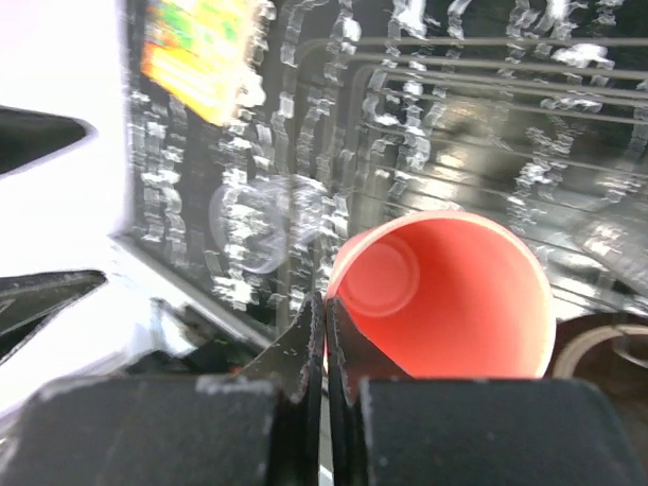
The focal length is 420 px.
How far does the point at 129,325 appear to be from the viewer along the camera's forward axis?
2.659 ft

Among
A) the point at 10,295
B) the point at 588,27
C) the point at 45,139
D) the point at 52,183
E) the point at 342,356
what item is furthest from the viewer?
the point at 52,183

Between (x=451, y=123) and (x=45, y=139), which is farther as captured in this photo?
(x=451, y=123)

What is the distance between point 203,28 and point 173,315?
17.76 inches

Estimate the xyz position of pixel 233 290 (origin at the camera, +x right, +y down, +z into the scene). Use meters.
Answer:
(-0.125, 0.065, 0.577)

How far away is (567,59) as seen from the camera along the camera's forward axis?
0.899 feet

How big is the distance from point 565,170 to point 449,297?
171 millimetres

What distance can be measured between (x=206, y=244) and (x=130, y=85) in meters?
0.240

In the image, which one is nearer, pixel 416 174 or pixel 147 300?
pixel 416 174

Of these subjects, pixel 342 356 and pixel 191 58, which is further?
pixel 191 58

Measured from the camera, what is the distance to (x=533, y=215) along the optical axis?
31.7 centimetres

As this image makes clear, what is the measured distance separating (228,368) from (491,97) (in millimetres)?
478

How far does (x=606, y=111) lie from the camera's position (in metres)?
0.270

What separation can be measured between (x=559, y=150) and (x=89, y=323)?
0.814 m

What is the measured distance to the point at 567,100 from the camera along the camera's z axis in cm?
28.1

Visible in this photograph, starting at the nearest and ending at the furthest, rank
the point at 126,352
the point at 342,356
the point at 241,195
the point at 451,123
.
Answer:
1. the point at 342,356
2. the point at 451,123
3. the point at 241,195
4. the point at 126,352

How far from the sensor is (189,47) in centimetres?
44.8

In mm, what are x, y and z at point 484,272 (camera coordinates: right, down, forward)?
(67, 12, 171)

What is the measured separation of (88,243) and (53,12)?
13.83 inches

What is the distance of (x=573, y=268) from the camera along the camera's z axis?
1.022ft

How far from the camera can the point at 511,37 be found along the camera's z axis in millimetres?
290

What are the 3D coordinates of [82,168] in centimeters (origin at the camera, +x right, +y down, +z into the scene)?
(-37.5, -11.6, 64.5)

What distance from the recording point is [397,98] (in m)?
0.353
